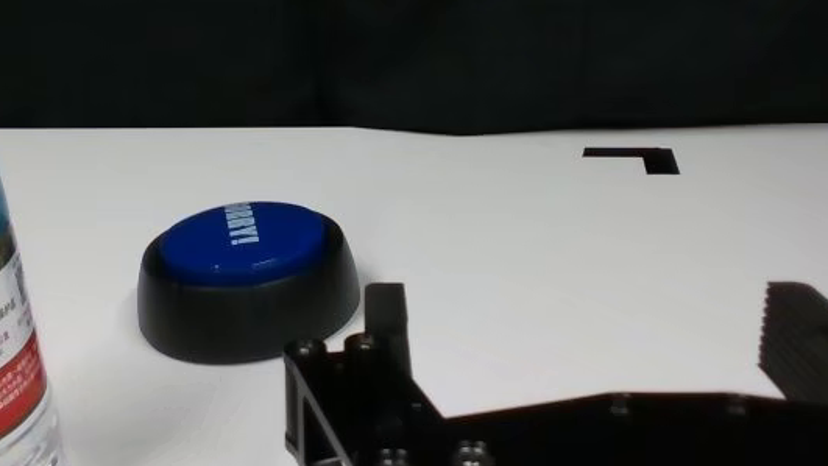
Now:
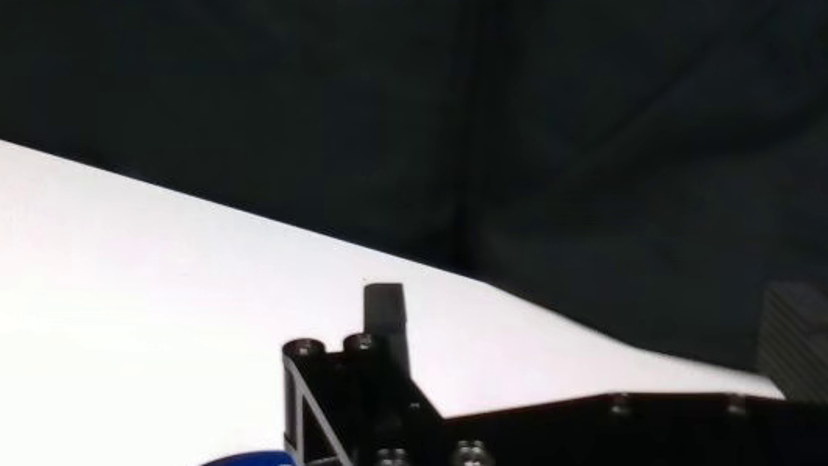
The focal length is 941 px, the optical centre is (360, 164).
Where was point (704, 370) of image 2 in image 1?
[513, 136]
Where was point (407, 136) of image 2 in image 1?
[265, 32]
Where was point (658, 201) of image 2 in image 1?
[452, 25]
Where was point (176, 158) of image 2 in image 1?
[88, 100]
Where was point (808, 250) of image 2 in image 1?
[556, 28]
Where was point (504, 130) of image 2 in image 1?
[334, 7]
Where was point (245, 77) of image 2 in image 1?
[127, 18]
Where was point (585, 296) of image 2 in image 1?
[422, 111]
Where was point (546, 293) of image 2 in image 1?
[395, 119]
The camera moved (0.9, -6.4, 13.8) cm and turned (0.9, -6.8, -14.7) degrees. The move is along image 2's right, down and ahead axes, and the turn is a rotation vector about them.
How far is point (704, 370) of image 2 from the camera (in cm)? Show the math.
In image 1: (513, 136)
Lens distortion: small
Without the rotation = (513, 136) rotated by (-0.9, 6.8, 14.7) degrees = (629, 205)
Shift in y = 205 - 370 = -165 px
Pixels from centre = 205 - 164 = 41 px
Depth = (focal length * move down - pixels from centre * move ahead) / shift = (941 * (-6.4) - 41 * 13.8) / (-165) = (-6022.4 - 565.8) / (-165) = -6588.2 / (-165) = 39.9 cm
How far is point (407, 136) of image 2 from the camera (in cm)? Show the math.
In image 1: (265, 32)
Lens distortion: small
Without the rotation = (265, 32) rotated by (-0.9, 6.8, 14.7) degrees = (410, 42)
Shift in y = 42 - 136 = -94 px
Pixels from centre = 42 - 164 = -122 px
Depth = (focal length * move down - pixels from centre * move ahead) / shift = (941 * (-6.4) - (-122) * 13.8) / (-94) = (-6022.4 - (-1683.6)) / (-94) = -4338.8 / (-94) = 46.2 cm
